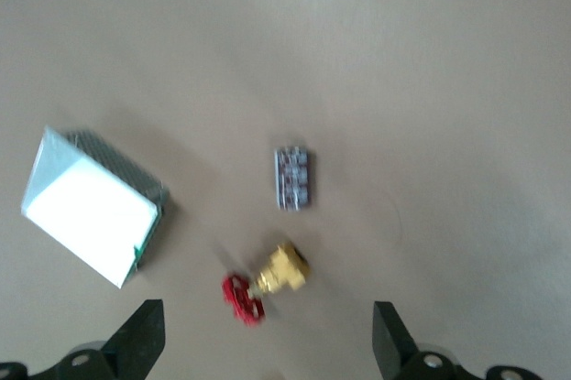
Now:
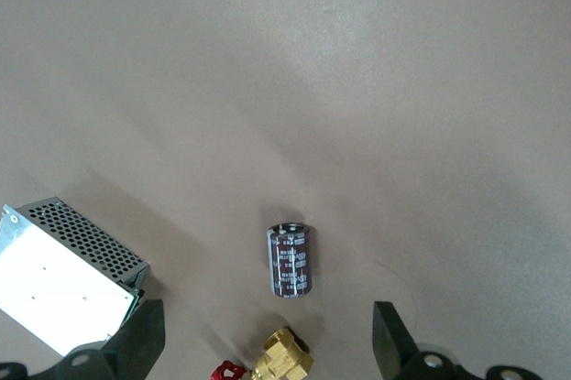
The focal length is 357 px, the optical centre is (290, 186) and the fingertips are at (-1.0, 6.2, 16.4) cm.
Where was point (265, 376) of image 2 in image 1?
[269, 282]
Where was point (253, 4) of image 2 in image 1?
out of view
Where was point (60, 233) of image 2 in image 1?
[93, 158]
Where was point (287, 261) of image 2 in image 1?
[291, 179]
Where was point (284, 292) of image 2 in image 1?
[288, 205]
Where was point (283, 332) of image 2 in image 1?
[285, 244]
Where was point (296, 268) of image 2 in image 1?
[299, 186]
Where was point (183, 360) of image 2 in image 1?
[197, 273]
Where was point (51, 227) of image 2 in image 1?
[86, 152]
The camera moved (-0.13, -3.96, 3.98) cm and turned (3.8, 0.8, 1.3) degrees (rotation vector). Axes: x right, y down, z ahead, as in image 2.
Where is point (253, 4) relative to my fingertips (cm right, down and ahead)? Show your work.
In image 1: out of view, so can't triangulate
Depth ~ 24.0 cm
Right of the camera ~ -2.5 cm
Down from the camera ~ -12.4 cm
Offset = (right, down, depth) - fingertips = (-2.5, -12.4, 24.0) - (-1.0, 6.2, 16.4) = (-1.5, -18.6, 7.6) cm
If I closed now, would that point be between the fingertips? no
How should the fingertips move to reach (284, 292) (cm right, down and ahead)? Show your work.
In image 1: (288, 205)
Lens distortion: small
With the camera's turn undone = (288, 205) rotated by (-3.8, -0.8, -1.3) degrees = (284, 229)
Disparity in y = 229 - 292 = -63 px
Pixels from centre = 229 - 186 = 43 px
Depth = (focal length * move down - pixels from centre * move ahead) / disparity = (357 * (-3.96) - 43 * 3.98) / (-63) = (-1413.72 - 171.14) / (-63) = -1584.86 / (-63) = 25.2 cm
Right of the camera = (x - centre x) * depth / focal length = (284 - 290) * 25.2 / 357 = -0.4 cm
Down from the camera = (y - centre y) * depth / focal length = (292 - 186) * 25.2 / 357 = 7.5 cm
Offset = (right, down, depth) - fingertips = (-0.4, 7.5, 25.2) - (-1.0, 6.2, 16.4) = (0.6, 1.3, 8.8) cm
If I closed now, would that point be between the fingertips? no
